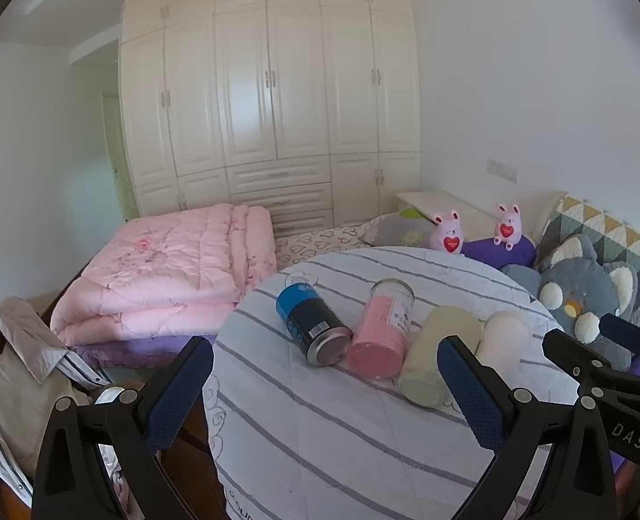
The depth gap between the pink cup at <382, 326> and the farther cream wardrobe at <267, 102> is 55 inches.
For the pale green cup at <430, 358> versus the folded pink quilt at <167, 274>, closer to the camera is the pale green cup.
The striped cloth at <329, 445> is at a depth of 9 inches.
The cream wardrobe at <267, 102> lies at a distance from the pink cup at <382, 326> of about 75 inches.
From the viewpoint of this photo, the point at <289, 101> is 68 inches away.
